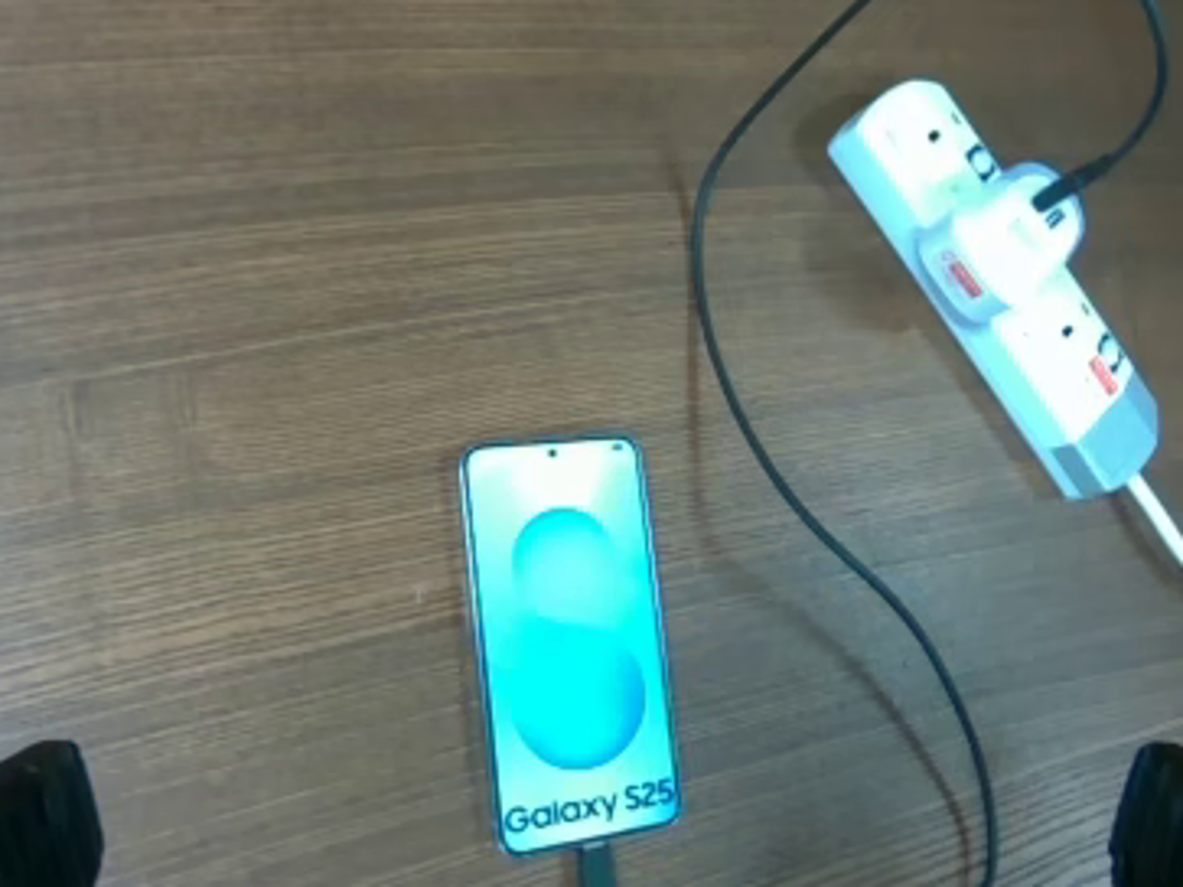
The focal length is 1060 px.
Estimate the phone at <568, 631>'s real width, not how big it looks in the image. Use mm. Digits only.
69
Measure the phone at <568, 631> for me, longest side. Use mm. Digits only.
145
Tell me the distance from the camera to the phone at <568, 631>. Use mm. Digits only.
388
